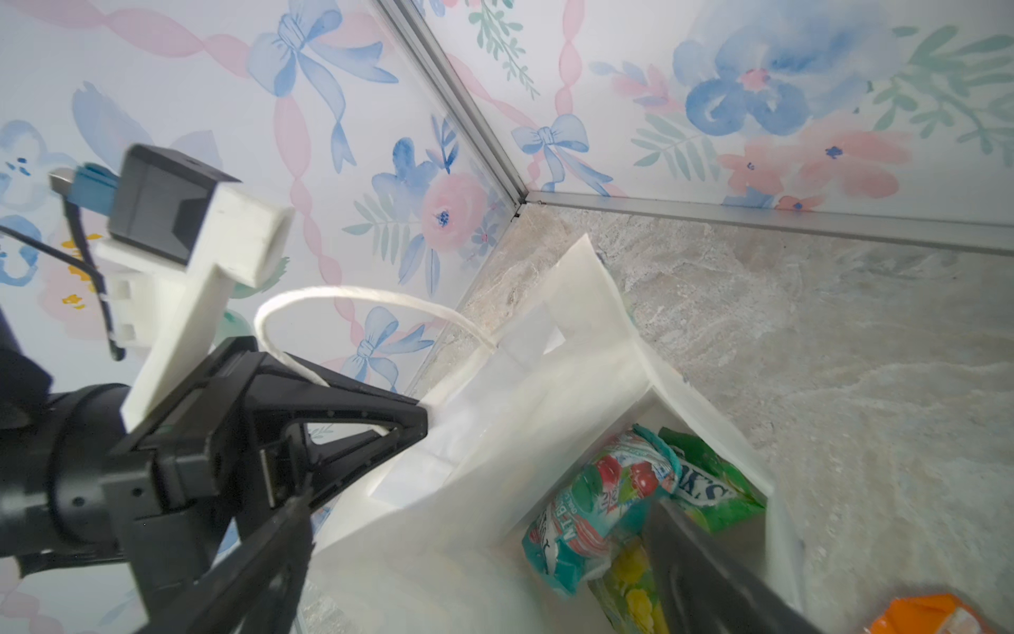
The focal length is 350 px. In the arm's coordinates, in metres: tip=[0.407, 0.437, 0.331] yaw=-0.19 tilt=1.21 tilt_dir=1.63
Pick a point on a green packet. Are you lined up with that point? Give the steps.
Green packet: pixel (716, 496)
Where the gripper would land, going straight down: (677, 586)
Gap right in the image ≈ 0.052 m
Gap up in the image ≈ 0.040 m
Image right, in the arm's axes = (cos(yaw), sin(yaw)) = (cos(-0.19), sin(-0.19)) = (0.982, -0.189)
Image up, in the arm's axes = (-sin(yaw), cos(yaw)) = (0.189, 0.982)
Move = gap right * image right + gap up * image up = 0.052 * (0.982, -0.189) + 0.040 * (0.189, 0.982) = (0.059, 0.029) m
New position = tip + move = (0.407, 0.437) + (0.059, 0.029) = (0.466, 0.466) m
Length of the move = sqrt(0.059^2 + 0.029^2) = 0.066 m
Lined up (within 0.02 m)? 0.066 >= 0.02, so no
